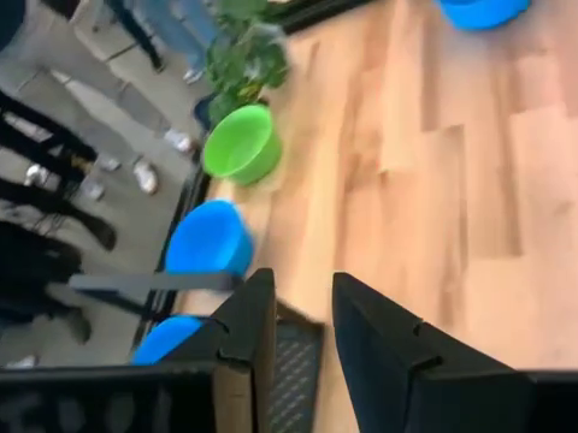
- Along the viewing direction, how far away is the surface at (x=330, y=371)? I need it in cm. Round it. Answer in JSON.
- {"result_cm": 37}
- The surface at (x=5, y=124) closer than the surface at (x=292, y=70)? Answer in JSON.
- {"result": false}
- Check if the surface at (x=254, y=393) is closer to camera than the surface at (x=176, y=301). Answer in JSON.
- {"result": true}
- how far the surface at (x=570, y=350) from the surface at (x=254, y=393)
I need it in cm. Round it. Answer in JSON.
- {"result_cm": 31}
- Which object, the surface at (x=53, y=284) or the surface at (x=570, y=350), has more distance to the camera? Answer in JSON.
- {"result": "surface at (x=53, y=284)"}
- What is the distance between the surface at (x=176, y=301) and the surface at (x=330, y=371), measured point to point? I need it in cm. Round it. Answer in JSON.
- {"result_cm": 25}
